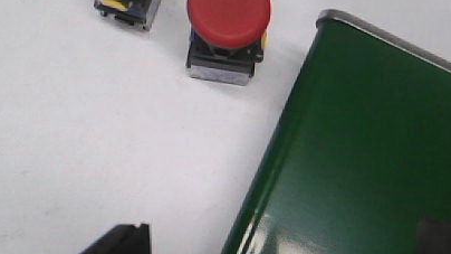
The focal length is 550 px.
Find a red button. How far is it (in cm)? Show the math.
Position in the image: (229, 1)
Edges: (188, 8), (270, 8)
Span in the image = 270 - 188 = 82 px
Real span ≈ 3.7 cm
Distance from the camera = focal length · real span / span in the image = 550 · 3.7 / 82 = 24.8 cm
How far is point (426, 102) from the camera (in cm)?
25.9
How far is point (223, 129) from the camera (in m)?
0.312
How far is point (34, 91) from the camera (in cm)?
30.0
